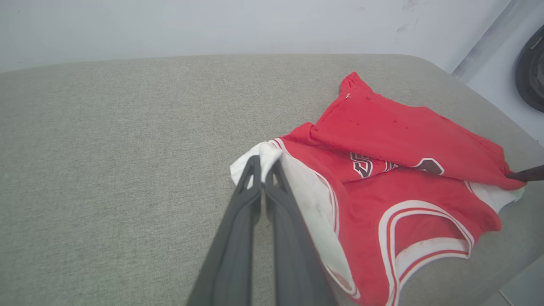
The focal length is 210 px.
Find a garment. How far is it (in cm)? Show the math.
Position in the image: (403, 188)
Opposite edges: (320, 118), (461, 257)
Size in pixels = √((461 - 320)² + (257 - 118)²) = 198 px
True size ≈ 23.5 cm
Distance from the camera = focal length × true size / size in pixels = 210 × 23.5 / 198 = 24.9 cm
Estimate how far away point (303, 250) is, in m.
0.059
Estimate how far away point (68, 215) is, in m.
0.184
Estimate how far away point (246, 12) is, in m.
0.527
